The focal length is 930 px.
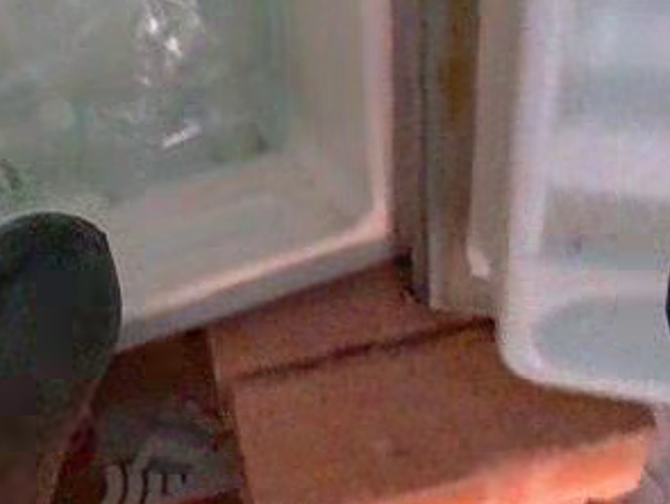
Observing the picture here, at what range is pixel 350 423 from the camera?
482mm

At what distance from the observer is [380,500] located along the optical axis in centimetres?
45.3

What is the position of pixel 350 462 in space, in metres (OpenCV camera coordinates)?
(0.008, 0.103, 0.466)

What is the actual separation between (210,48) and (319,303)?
0.510ft

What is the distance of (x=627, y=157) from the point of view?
29.7cm

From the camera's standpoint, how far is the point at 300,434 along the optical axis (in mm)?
478

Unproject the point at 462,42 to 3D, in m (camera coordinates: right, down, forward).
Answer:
(0.052, -0.085, 0.370)

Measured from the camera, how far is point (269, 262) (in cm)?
50.1

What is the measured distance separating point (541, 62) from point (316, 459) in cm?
25.9

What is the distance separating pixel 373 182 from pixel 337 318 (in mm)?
84

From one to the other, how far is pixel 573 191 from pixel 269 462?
0.229 metres

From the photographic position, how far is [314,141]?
539 mm

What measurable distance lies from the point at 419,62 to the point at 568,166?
12.1 centimetres

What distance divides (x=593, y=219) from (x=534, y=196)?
2.3 centimetres

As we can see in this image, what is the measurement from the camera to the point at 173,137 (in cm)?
52.8

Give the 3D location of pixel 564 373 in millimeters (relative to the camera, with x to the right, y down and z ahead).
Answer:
(90, 47, 365)

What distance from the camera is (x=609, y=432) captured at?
1.558 feet

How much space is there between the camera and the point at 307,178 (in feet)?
1.773
